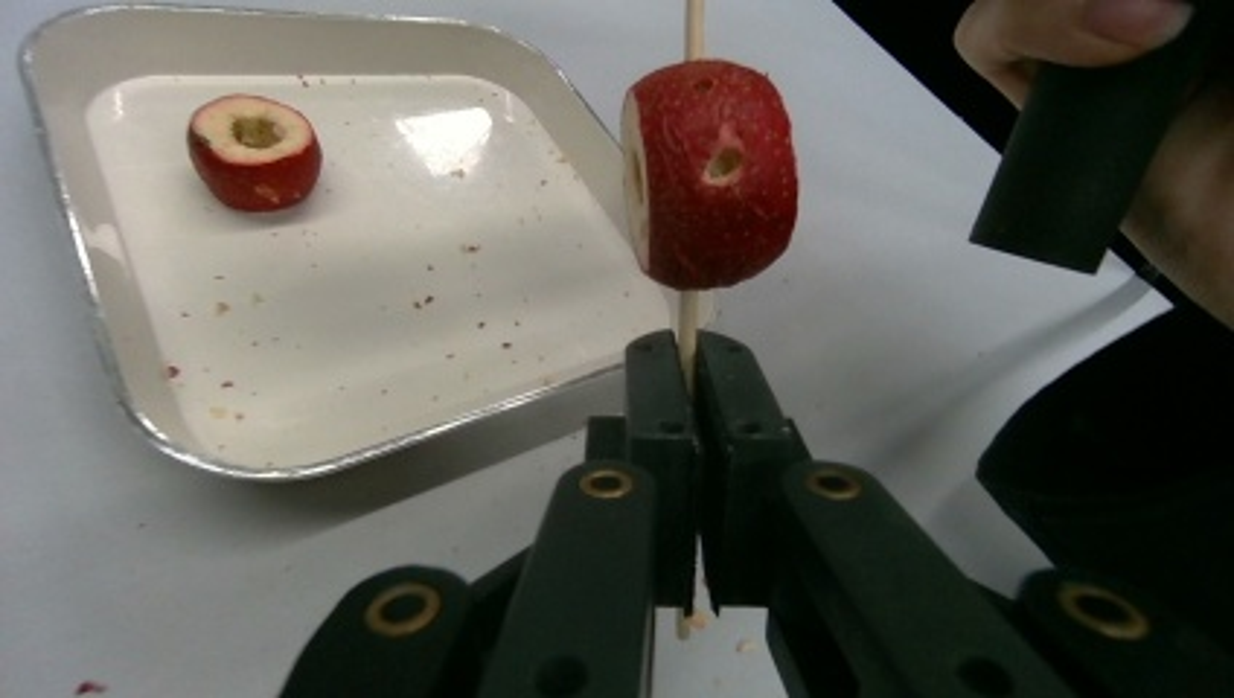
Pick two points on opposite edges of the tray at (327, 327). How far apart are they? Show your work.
Physical size ≈ 15.3 cm
Opposite edges: (86, 275), (601, 128)
Apparent size = √((601 − 86)² + (275 − 128)²) = 536 px
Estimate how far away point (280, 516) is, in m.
0.13
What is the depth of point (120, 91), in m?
0.17
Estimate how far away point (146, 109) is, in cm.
17.3
